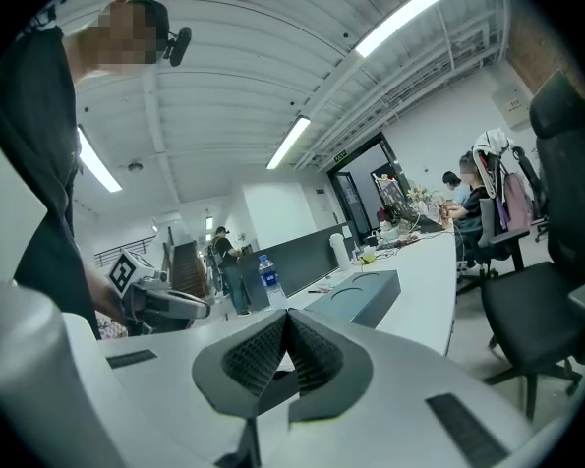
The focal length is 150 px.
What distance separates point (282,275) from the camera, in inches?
The depth is 25.9 inches.
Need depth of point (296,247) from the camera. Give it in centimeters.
Point (296,247) sits about 72.4 centimeters away.
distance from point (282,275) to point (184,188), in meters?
My estimate is 3.093 meters.
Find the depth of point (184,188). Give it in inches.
That's 100.8 inches.
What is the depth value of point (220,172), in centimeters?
It's 266.0 centimeters away.
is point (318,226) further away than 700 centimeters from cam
no
